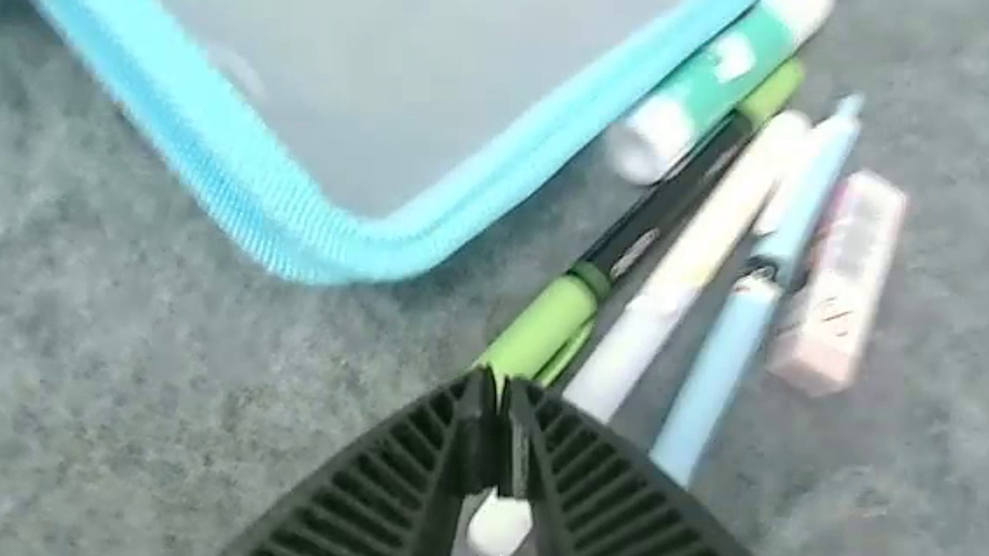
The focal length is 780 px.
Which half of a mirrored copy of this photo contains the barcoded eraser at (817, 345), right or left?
Left

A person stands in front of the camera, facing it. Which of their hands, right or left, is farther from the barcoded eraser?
Right

